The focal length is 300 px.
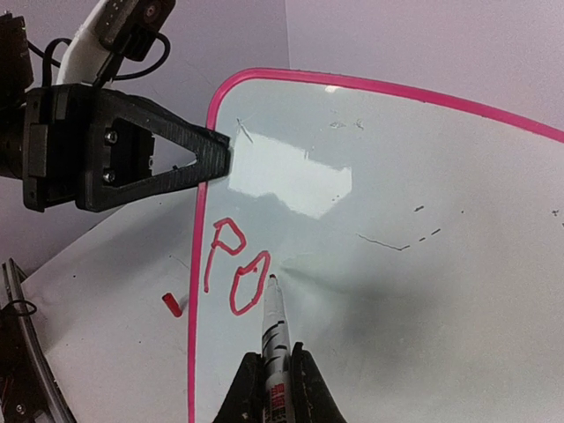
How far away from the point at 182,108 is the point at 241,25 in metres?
0.223

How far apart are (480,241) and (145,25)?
8.71 inches

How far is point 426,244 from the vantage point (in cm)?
13.1

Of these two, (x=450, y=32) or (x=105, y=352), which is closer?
(x=105, y=352)

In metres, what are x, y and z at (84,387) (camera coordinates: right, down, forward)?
(-0.231, 0.212, 0.274)

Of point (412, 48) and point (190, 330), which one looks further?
point (412, 48)

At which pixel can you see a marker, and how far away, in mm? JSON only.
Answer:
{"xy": [274, 322], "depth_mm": 104}

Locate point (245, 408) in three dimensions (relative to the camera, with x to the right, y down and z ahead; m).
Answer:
(-0.007, 0.046, 0.061)

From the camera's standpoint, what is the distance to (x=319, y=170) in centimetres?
14.2

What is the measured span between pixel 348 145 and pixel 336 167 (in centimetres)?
1.2

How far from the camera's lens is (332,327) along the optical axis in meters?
0.152

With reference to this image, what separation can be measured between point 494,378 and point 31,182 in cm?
27.6

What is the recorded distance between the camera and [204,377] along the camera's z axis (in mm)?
187

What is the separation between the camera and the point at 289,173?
147 millimetres

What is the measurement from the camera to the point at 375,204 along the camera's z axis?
0.448ft

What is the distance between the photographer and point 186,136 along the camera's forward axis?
0.479 feet

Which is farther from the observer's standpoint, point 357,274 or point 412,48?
point 412,48

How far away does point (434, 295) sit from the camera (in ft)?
0.436
